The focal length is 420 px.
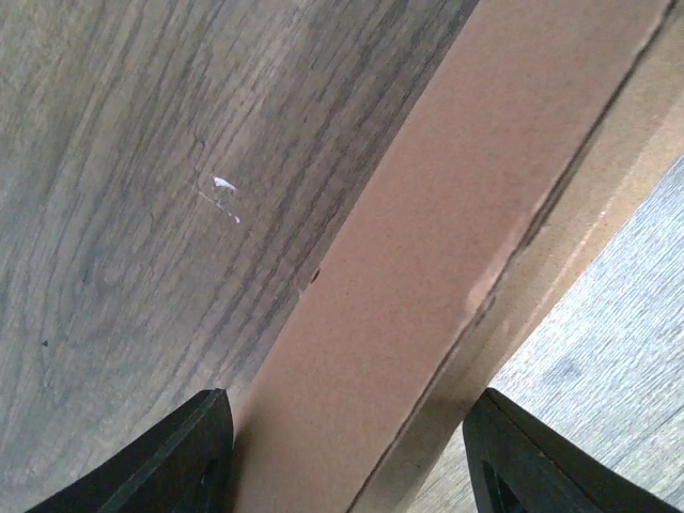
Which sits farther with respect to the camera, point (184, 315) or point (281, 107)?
point (184, 315)

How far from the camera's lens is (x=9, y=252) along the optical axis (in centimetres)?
22.4

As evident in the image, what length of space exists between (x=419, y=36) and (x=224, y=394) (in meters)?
0.152

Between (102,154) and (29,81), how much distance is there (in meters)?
0.050

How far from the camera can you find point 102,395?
0.232m

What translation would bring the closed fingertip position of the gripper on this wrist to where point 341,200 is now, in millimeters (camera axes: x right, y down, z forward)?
(-3, -61, 91)

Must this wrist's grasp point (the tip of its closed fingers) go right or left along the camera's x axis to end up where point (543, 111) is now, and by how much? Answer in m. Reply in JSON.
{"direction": "right", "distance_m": 0.038}

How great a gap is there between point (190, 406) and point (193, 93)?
0.507 ft

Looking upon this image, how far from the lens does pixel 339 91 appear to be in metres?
0.177

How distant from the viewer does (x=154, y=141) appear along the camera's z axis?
197mm

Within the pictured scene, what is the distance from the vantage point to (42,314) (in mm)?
228

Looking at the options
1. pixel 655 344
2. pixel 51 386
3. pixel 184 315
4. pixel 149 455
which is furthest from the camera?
pixel 51 386

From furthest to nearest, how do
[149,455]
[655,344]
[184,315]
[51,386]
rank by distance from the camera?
1. [51,386]
2. [184,315]
3. [655,344]
4. [149,455]

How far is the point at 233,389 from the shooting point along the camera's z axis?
0.215 metres

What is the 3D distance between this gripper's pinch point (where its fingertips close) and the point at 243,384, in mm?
133

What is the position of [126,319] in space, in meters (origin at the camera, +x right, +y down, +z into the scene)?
(-0.116, 0.031, 0.219)

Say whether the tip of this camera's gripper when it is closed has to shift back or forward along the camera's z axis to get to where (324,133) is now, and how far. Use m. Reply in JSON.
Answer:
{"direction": "forward", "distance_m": 0.086}

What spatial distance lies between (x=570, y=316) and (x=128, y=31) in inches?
9.20

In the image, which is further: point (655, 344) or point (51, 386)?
point (51, 386)

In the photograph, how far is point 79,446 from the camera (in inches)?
9.52

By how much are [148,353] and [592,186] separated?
217 mm

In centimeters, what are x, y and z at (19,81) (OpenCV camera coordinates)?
(-16.0, -8.7, 20.3)

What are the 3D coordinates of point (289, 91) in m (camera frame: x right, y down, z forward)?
(-0.025, -0.073, 0.181)

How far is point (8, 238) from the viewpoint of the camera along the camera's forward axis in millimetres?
223

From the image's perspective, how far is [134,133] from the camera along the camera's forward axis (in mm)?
198

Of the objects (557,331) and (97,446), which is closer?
(557,331)

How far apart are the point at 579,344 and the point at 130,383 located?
0.740ft
